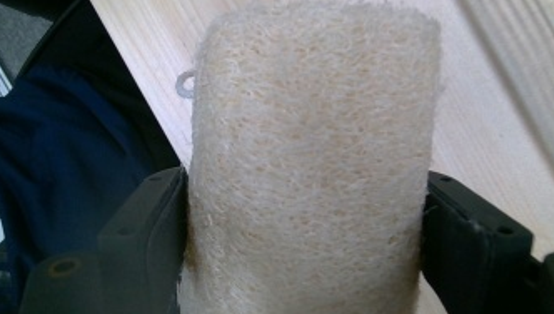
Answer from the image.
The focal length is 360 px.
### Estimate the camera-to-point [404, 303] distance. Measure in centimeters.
8.1 cm

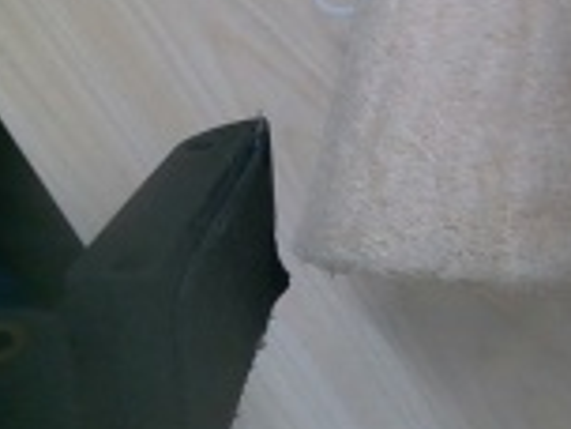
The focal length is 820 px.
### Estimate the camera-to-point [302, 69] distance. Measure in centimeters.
23.3 cm

